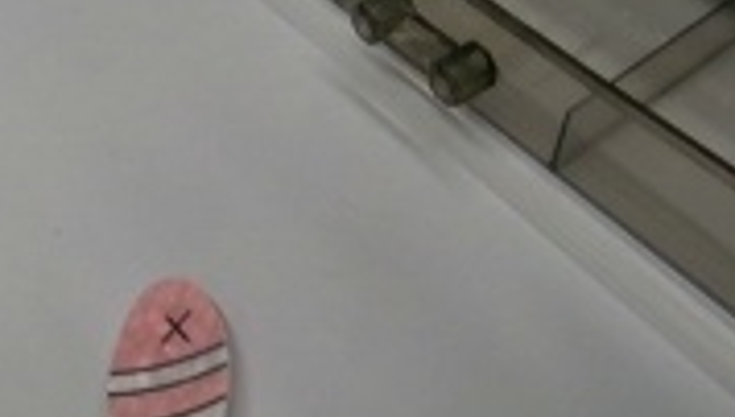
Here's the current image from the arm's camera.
the clip at column 163, row 414 depth value:
15.9 cm
the spot at column 704, row 55 depth:
21.8 cm
the spot at column 295, row 340 compared to the spot at column 258, row 6, nearer:
The spot at column 295, row 340
distant one of the spot at column 609, row 138, the spot at column 373, row 113:
The spot at column 373, row 113
camera depth of the spot at column 146, row 171:
19.9 cm
viewer distance to the spot at column 97, row 274:
18.1 cm
